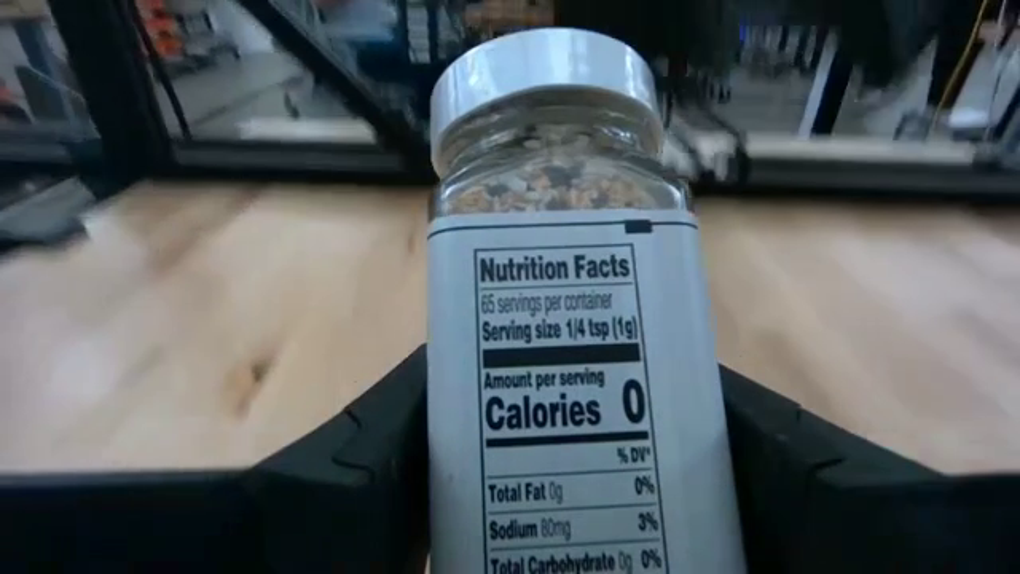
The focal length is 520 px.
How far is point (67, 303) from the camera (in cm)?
25.4
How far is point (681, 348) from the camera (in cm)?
7.3
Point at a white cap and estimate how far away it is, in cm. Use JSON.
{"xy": [544, 58], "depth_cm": 8.3}
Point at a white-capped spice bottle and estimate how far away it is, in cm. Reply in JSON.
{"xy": [582, 475], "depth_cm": 6.7}
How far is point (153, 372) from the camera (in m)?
0.21
